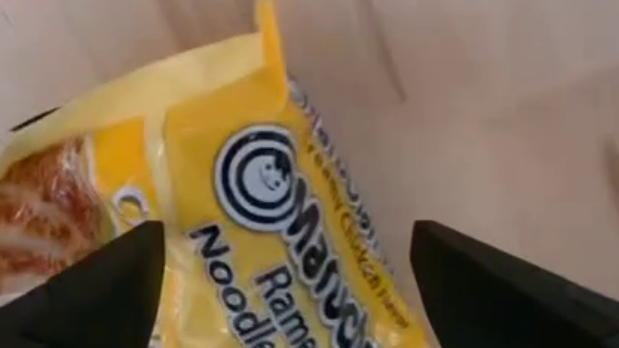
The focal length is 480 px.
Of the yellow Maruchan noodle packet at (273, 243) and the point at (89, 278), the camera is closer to the point at (89, 278).
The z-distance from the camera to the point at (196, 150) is 10.3 cm.
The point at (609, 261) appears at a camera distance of 17.0 cm.
